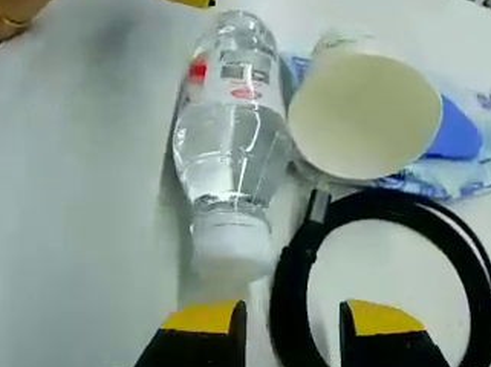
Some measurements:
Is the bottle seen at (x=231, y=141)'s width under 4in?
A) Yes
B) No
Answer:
A
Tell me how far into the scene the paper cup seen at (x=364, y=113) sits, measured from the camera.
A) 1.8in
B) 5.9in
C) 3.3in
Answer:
B
